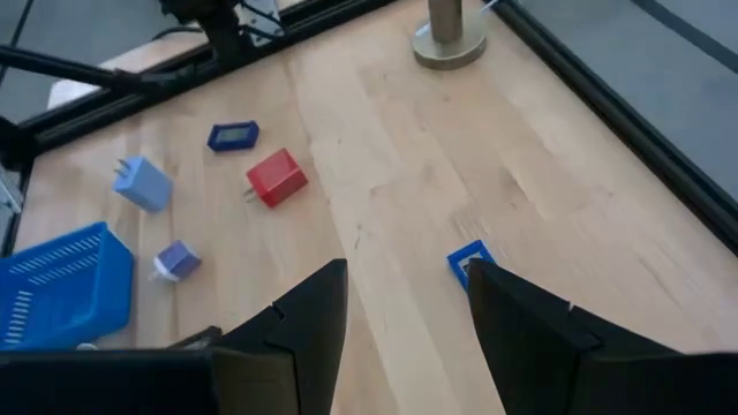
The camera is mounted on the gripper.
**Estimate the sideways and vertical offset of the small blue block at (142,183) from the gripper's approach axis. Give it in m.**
left: 0.283 / down: 0.071

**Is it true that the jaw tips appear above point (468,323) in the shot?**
yes

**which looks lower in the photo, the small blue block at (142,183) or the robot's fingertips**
the robot's fingertips

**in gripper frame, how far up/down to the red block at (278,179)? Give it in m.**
down: 0.060

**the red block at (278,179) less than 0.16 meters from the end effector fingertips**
no

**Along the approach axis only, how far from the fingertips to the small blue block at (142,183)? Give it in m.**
0.326

